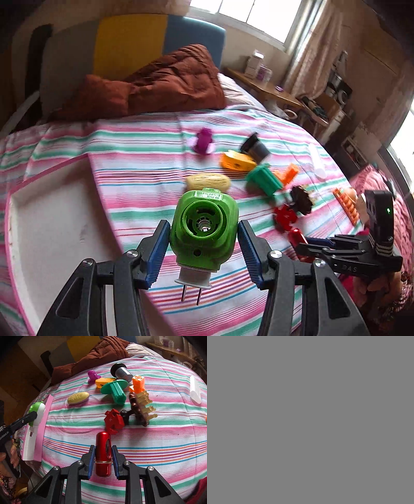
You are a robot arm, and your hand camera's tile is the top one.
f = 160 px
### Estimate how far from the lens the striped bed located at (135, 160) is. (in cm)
25.2

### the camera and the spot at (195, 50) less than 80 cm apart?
Yes

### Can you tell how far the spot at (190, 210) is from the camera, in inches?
4.2

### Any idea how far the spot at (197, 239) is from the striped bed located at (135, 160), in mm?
204

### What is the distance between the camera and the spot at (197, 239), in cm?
9.9

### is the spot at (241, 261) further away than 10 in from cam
No

